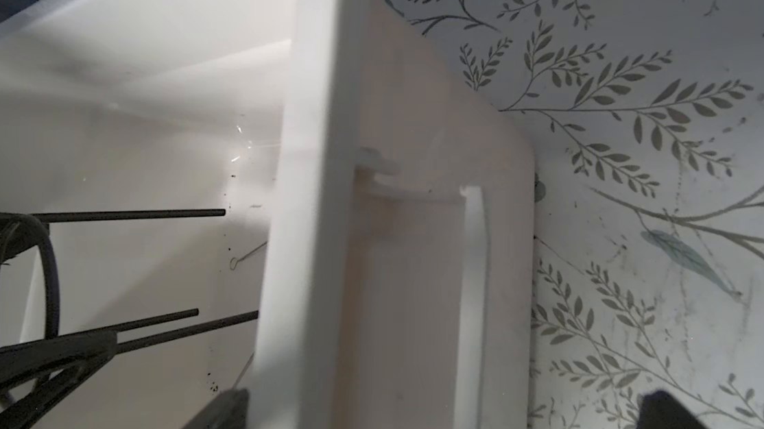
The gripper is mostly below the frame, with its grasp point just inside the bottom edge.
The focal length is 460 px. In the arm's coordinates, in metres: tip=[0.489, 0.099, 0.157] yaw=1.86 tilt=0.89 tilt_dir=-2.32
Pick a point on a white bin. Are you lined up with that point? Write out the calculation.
White bin: at (216, 77)
Spot straight below the gripper: (606, 341)
Gap right in the picture ~ -0.151 m
Gap up in the picture ~ 0.118 m
Picture right, in the arm's axes = (cos(yaw), sin(yaw)) = (cos(1.86), sin(1.86)) = (-0.285, 0.958)
Picture up, in the arm's axes = (-sin(yaw), cos(yaw)) = (-0.958, -0.285)
Move = gap right * picture right + gap up * picture up = -0.151 * (-0.285, 0.958) + 0.118 * (-0.958, -0.285) = (-0.070, -0.178) m
New position = tip + move = (0.489, 0.099) + (-0.070, -0.178) = (0.419, -0.079) m
Length of the move = sqrt((-0.070)**2 + (-0.178)**2) = 0.191 m
Lined up (within 0.02 m)? 0.191 >= 0.02, so no
